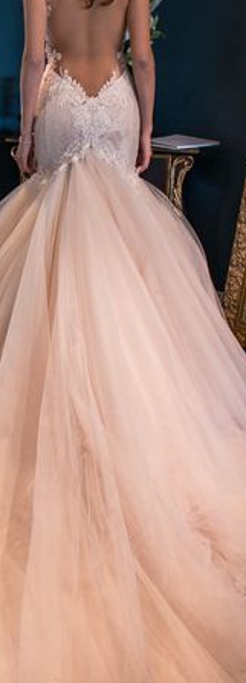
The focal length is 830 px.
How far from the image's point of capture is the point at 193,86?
419 cm

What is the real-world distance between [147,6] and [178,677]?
70.6 inches

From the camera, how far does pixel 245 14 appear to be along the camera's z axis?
3.84 meters

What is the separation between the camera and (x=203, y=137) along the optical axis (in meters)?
4.21

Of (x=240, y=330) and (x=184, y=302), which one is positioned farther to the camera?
(x=240, y=330)

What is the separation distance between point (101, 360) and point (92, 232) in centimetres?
38

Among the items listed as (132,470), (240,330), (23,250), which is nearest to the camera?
(132,470)

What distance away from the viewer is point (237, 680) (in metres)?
1.60

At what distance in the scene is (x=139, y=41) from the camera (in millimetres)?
2466

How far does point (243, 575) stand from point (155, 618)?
0.28 metres

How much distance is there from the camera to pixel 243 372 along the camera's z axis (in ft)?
8.30

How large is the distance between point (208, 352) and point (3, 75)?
8.29 feet

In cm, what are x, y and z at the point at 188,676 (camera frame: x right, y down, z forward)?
(13, 64, 160)

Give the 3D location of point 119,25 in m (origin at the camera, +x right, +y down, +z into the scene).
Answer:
(-0.01, -0.91, 2.39)

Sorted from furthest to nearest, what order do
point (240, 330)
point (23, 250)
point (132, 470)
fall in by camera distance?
1. point (240, 330)
2. point (23, 250)
3. point (132, 470)

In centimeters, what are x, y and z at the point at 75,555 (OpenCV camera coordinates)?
(-10, 46, 178)

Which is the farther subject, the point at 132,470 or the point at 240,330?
the point at 240,330

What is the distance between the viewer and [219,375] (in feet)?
7.75

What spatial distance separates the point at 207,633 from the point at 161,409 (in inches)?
23.2

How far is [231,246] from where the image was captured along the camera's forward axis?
4202mm

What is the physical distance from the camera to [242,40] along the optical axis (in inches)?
153

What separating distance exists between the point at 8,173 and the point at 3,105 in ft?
1.16

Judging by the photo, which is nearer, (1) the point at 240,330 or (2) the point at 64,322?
(2) the point at 64,322
